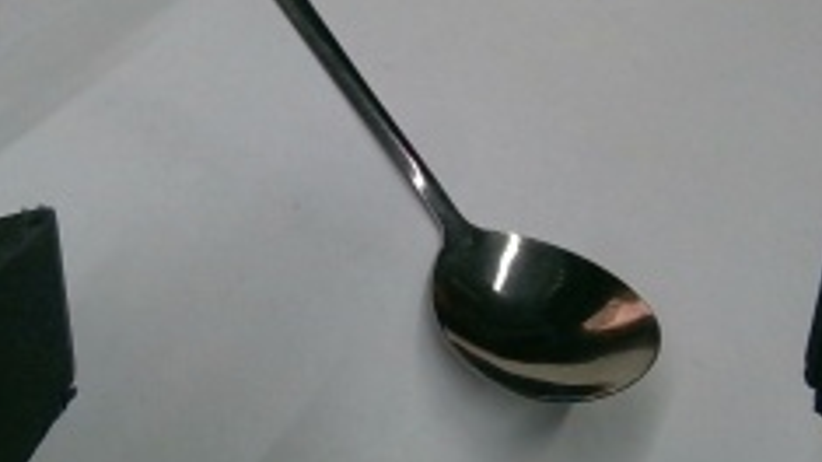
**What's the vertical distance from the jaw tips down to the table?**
4.5 centimeters

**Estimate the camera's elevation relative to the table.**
13.7 centimeters

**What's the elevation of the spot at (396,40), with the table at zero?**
0.0 centimeters

